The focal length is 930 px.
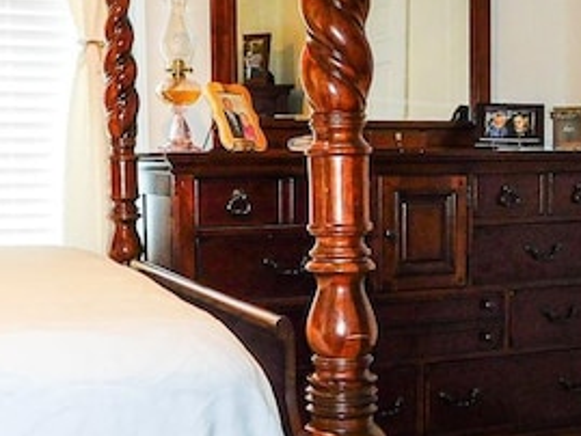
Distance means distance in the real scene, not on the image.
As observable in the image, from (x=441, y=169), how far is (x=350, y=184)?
1771mm

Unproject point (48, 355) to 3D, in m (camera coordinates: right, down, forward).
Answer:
(-0.32, 0.18, 1.24)

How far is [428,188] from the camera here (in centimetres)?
304

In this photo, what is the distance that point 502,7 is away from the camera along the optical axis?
12.2 ft

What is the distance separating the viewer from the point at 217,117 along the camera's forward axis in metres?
2.98

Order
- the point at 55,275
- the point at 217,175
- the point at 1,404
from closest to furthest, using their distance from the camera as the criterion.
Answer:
the point at 1,404 → the point at 55,275 → the point at 217,175

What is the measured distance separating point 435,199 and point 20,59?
148cm

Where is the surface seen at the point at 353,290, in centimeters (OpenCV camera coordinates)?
(9, 10, 134)

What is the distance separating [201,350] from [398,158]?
1.80 m

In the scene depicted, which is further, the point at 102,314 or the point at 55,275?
the point at 55,275

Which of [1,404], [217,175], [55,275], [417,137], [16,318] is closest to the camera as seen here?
[1,404]

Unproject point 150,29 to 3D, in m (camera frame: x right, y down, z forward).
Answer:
(-0.50, -0.67, 3.28)

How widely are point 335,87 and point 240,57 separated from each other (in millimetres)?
2078

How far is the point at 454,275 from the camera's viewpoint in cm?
310

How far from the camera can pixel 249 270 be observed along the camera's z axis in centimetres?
283

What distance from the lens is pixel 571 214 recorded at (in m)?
3.29

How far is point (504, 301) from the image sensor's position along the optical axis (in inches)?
126

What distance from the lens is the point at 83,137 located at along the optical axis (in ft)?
10.4

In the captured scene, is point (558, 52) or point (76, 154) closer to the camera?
point (76, 154)

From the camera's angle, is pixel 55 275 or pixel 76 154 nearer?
pixel 55 275

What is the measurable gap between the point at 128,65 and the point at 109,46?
0.09 meters

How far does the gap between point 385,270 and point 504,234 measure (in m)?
0.48

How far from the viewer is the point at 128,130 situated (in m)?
2.73
